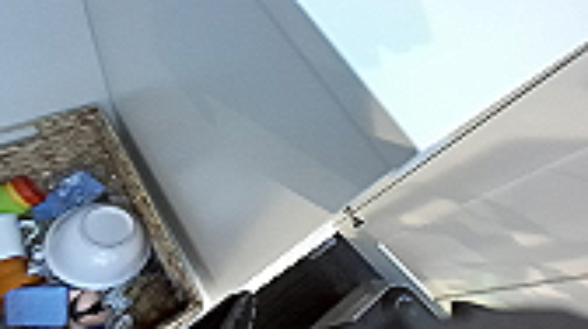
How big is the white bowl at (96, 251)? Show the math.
True size ≈ 16.0 cm
Edges: (96, 204), (96, 288)
Size in the image = 288 - 204 = 84 px
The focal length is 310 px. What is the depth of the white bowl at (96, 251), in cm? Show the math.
Distance from the camera = focal length * true size / size in the image = 310 * 16.0 / 84 = 59.0 cm
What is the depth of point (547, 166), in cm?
43.8
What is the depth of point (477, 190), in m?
0.538
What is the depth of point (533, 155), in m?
0.442
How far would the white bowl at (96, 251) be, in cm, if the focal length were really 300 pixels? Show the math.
Distance from the camera = focal length * true size / size in the image = 300 * 16.0 / 84 = 57.1 cm
